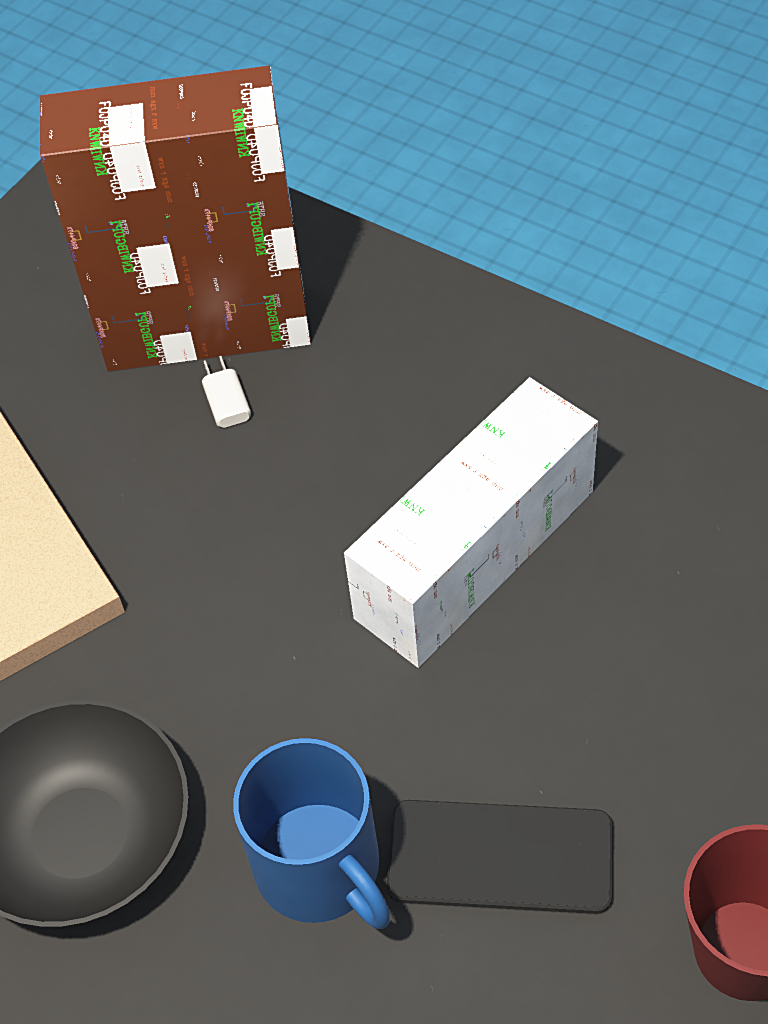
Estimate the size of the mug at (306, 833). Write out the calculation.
Actual size ≈ 12.0 cm
Edges: (291, 740), (321, 921)
Apparent size = √((321 − 291)² + (921 − 740)²) = 183 px
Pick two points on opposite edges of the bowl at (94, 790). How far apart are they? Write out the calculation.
Actual size ≈ 14.4 cm
Edges: (94, 701), (94, 918)
Apparent size = 918 − 701 = 217 px
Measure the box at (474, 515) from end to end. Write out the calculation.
Actual size ≈ 21.1 cm
Edges: (365, 626), (580, 410)
Apparent size = √((580 − 365)² + (626 − 410)²) = 305 px
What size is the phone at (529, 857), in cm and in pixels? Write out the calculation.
Actual size ≈ 14.0 cm
Edges: (390, 849), (611, 862)
Apparent size = √((611 − 390)² + (862 − 849)²) = 221 px
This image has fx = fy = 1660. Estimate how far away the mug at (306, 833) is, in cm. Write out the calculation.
Depth = focal length × actual size / apparent size = 1660 × 12.0 / 183 = 108.9 cm
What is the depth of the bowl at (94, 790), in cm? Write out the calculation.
Depth = focal length × actual size / apparent size = 1660 × 14.4 / 217 = 110.2 cm
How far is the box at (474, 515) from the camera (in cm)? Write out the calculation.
Depth = focal length × actual size / apparent size = 1660 × 21.1 / 305 = 114.8 cm
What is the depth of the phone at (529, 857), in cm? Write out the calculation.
Depth = focal length × actual size / apparent size = 1660 × 14.0 / 221 = 105.2 cm
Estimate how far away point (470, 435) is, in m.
1.142
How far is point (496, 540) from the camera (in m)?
1.121
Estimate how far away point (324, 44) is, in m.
2.467
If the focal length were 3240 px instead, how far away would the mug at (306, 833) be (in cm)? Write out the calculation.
Depth = focal length × actual size / apparent size = 3240 × 12.0 / 183 = 212.5 cm
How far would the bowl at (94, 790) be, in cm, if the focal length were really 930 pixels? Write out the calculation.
Depth = focal length × actual size / apparent size = 930 × 14.4 / 217 = 61.7 cm
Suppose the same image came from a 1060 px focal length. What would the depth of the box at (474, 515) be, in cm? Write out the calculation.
Depth = focal length × actual size / apparent size = 1060 × 21.1 / 305 = 73.3 cm
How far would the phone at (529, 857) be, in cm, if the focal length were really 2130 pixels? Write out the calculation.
Depth = focal length × actual size / apparent size = 2130 × 14.0 / 221 = 134.9 cm
